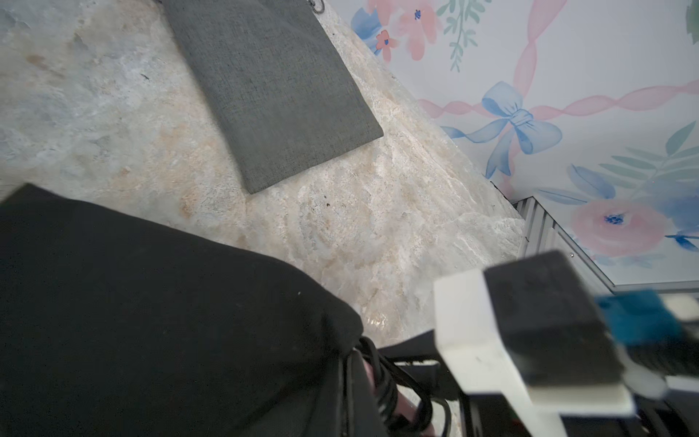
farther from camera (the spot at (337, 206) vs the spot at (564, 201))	The spot at (564, 201).
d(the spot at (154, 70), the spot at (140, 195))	0.14 metres.
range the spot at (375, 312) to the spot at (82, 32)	0.42 metres.
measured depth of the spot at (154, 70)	0.27 metres.
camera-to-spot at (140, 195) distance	0.23 metres.
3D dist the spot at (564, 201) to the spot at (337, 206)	0.47 metres.
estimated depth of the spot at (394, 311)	0.31 metres.
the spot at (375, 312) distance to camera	0.30 metres.
